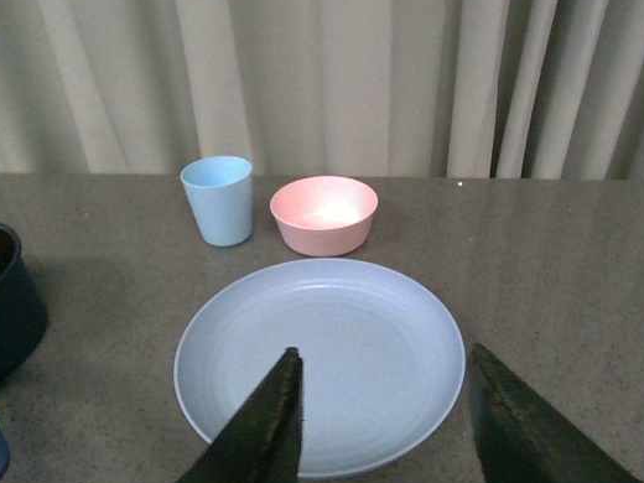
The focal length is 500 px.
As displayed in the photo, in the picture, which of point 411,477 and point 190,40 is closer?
point 411,477

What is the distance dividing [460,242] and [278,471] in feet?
1.67

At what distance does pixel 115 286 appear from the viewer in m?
0.51

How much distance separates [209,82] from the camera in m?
0.64

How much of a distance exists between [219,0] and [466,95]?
320 mm

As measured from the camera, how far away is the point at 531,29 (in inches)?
22.37

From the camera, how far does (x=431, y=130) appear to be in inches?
26.70

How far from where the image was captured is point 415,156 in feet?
2.28

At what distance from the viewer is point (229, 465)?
6.7 centimetres

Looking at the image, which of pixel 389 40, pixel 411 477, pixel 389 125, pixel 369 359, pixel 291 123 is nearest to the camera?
pixel 411 477

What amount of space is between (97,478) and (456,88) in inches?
22.20

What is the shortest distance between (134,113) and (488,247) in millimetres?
502

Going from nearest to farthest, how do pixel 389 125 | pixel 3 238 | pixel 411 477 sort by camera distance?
pixel 411 477, pixel 3 238, pixel 389 125

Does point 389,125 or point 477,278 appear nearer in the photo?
point 477,278

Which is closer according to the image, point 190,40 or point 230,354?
point 230,354

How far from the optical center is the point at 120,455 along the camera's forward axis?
0.35 metres

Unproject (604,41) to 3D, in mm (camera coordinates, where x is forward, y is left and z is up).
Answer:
(584, -345, 244)

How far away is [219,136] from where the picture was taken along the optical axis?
686mm

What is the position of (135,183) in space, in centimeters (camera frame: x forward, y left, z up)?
(71.5, 26.5, 8.2)

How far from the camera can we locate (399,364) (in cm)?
39.6

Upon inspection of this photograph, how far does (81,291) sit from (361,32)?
42.6 centimetres

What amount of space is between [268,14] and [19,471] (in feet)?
1.76

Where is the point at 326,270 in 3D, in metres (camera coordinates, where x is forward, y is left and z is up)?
(0.479, -0.005, -0.028)
